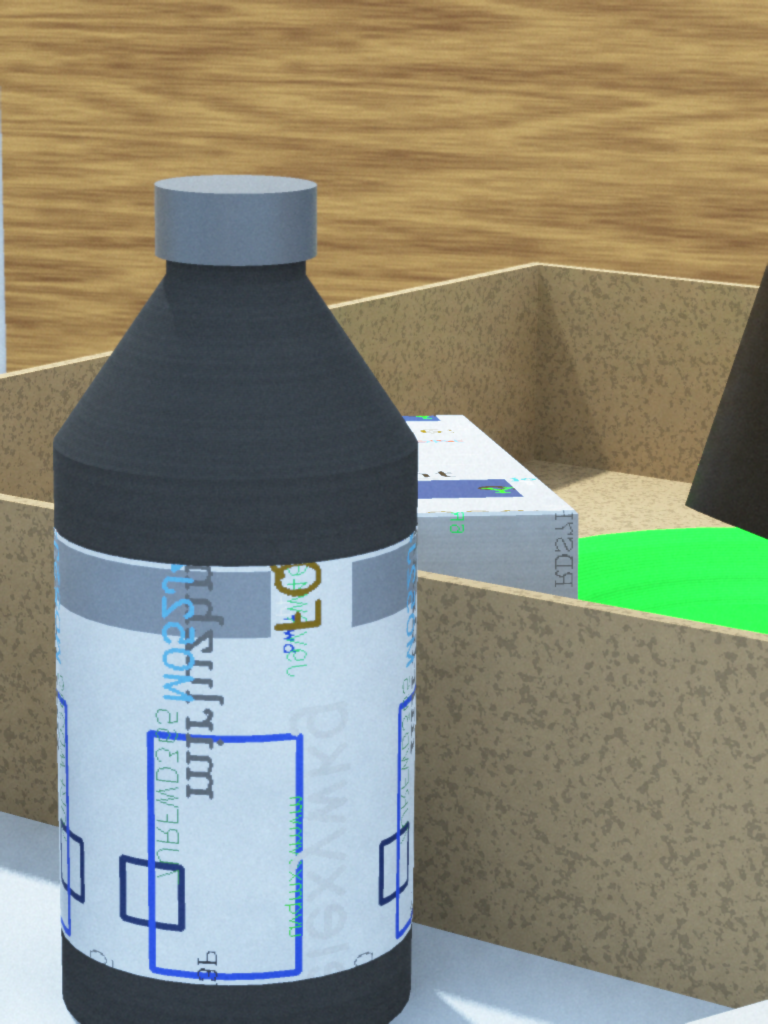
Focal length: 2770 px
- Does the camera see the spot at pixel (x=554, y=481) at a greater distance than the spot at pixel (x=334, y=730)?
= Yep
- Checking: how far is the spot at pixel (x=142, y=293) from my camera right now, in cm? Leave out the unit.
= 352.5
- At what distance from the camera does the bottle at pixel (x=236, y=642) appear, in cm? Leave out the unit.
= 49.5
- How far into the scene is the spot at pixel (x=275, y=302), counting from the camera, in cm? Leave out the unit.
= 50.2
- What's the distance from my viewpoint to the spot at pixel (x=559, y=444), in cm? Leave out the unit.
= 100.9
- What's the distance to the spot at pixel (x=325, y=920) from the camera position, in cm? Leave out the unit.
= 51.2
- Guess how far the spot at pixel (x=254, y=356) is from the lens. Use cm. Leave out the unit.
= 49.7
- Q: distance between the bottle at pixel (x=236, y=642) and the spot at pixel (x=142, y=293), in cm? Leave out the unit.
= 305.8
